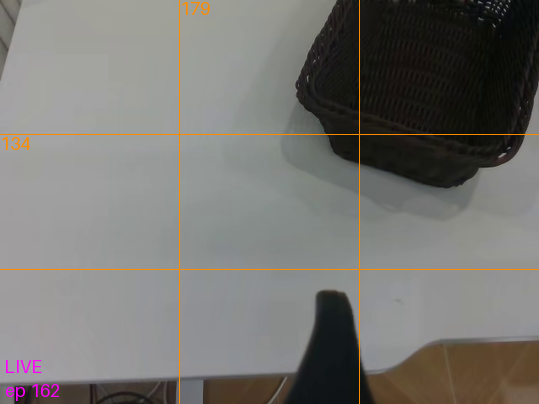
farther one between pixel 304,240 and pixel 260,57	pixel 260,57
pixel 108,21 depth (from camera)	633mm
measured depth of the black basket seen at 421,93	579mm
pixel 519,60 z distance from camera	492mm
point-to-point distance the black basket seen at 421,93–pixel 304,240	221mm
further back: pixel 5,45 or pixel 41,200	pixel 5,45
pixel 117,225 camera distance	517mm
